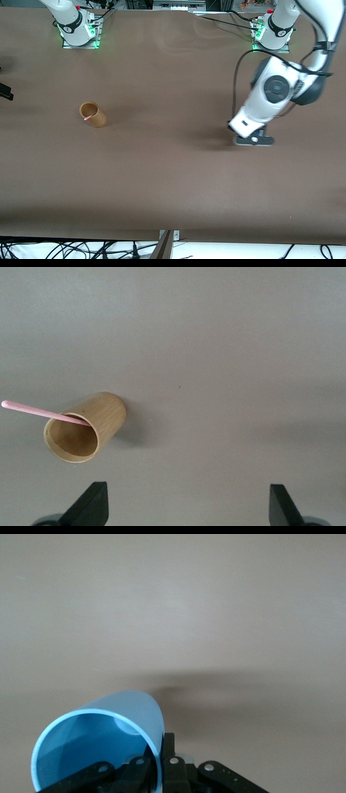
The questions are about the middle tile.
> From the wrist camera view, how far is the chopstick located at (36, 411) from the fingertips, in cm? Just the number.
27.4
